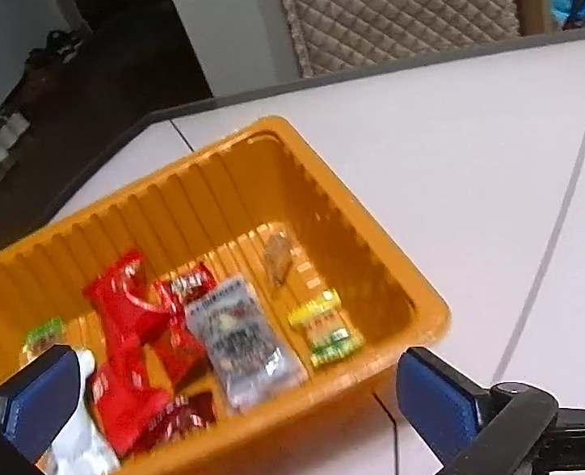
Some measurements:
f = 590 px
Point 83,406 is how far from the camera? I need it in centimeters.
Roughly 32.6 cm from the viewpoint.

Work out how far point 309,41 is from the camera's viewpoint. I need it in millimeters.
Its depth is about 1119 mm.

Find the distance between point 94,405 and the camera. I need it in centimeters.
I'd estimate 33.3 cm.

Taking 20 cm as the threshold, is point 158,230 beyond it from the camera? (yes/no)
yes

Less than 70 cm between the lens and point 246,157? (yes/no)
yes

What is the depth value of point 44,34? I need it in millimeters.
Estimated at 2804 mm.

